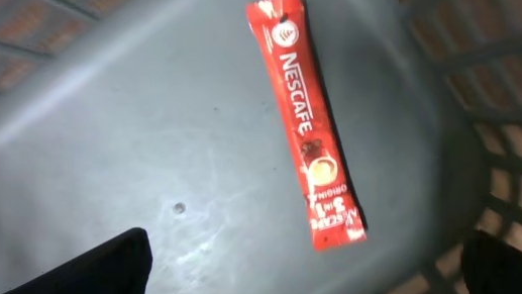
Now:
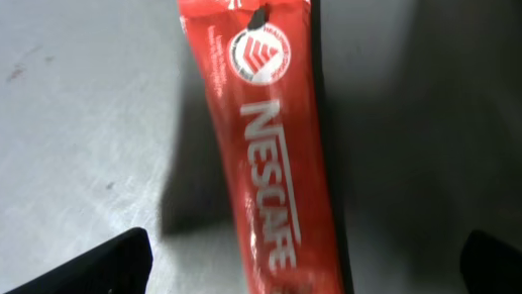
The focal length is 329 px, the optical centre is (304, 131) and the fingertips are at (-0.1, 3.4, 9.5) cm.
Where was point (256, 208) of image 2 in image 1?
[291, 101]
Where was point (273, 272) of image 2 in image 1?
[301, 134]
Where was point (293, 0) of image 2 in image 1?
[296, 10]
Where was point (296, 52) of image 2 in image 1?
[300, 31]
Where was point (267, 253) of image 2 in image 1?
[297, 124]
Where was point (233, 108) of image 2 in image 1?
[277, 57]
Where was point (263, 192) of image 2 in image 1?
[293, 93]
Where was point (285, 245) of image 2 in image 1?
[306, 119]
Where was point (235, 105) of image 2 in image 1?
[277, 56]
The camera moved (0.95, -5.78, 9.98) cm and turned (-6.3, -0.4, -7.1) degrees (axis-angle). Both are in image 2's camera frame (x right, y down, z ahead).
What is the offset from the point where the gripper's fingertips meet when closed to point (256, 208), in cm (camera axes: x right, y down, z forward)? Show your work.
Match in image 1: (291, 101)
Lens distortion: small
Corrected for the turn = (291, 101) rotated by (6.3, 0.4, 7.1) degrees = (299, 63)
Parallax in y = 63 − 208 = -145 px
Pixels from centre = 63 − 131 = -68 px
Depth = (focal length × move down − pixels from centre × move ahead) / parallax = (329 × (-5.78) − (-68) × 9.98) / (-145) = (-1901.62 − (-678.64)) / (-145) = -1222.98 / (-145) = 8.4 cm
Right of the camera = (x − centre x) × depth / focal length = (256 − 304) × 8.4 / 329 = -1.2 cm
Down from the camera = (y − centre y) × depth / focal length = (208 − 131) × 8.4 / 329 = 2.0 cm
From the fingertips = (right, down, depth) − fingertips = (-1.2, 2.0, 8.4) − (-0.1, 3.4, 9.5) = (-1.1, -1.4, -1.1) cm
Would the fingertips close on that exact spot? maybe
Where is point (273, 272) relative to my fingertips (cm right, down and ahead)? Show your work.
Match in image 1: (301, 134)
Lens distortion: small
Corrected for the turn = (301, 134) rotated by (6.3, 0.4, 7.1) degrees = (305, 98)
Parallax in y = 98 − 272 = -174 px
Pixels from centre = 98 − 131 = -33 px
Depth = (focal length × move down − pixels from centre × move ahead) / parallax = (329 × (-5.78) − (-33) × 9.98) / (-174) = (-1901.62 − (-329.34)) / (-174) = -1572.28 / (-174) = 9.0 cm
Right of the camera = (x − centre x) × depth / focal length = (273 − 304) × 9.0 / 329 = -0.8 cm
Down from the camera = (y − centre y) × depth / focal length = (272 − 131) × 9.0 / 329 = 3.9 cm
From the fingertips = (right, down, depth) − fingertips = (-0.8, 3.9, 9.0) − (-0.1, 3.4, 9.5) = (-0.7, 0.5, -0.5) cm
Would the fingertips close on that exact spot? yes
